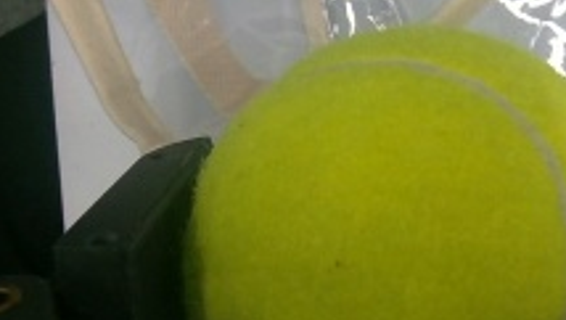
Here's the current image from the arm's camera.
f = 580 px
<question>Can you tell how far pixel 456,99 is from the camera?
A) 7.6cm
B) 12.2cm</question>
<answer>A</answer>
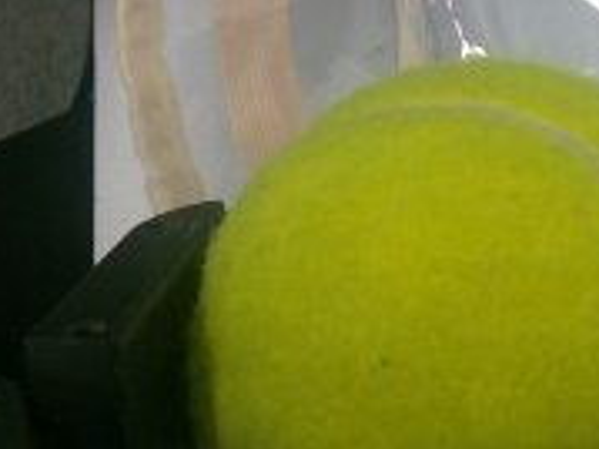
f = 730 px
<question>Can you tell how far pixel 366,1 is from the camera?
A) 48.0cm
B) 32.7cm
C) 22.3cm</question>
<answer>B</answer>
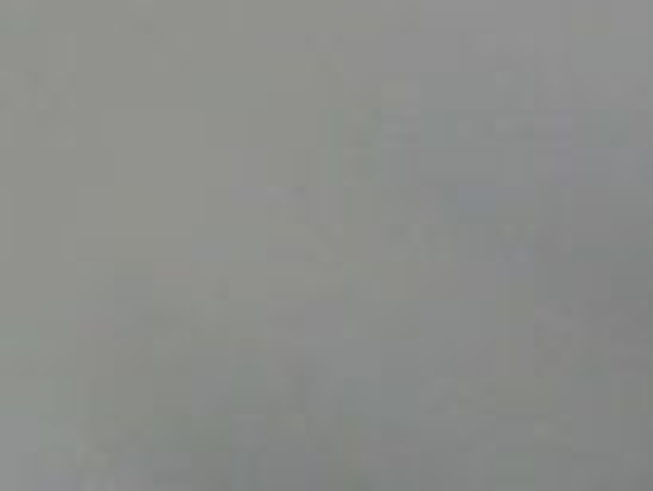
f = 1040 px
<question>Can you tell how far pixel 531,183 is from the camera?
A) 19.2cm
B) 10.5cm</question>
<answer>A</answer>
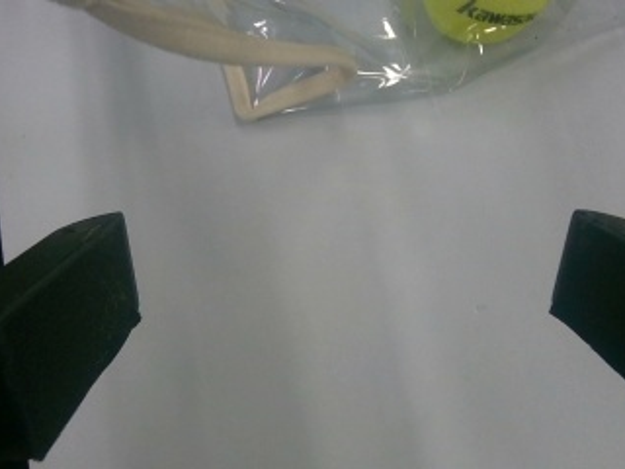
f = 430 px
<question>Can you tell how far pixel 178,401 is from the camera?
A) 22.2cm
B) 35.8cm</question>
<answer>A</answer>
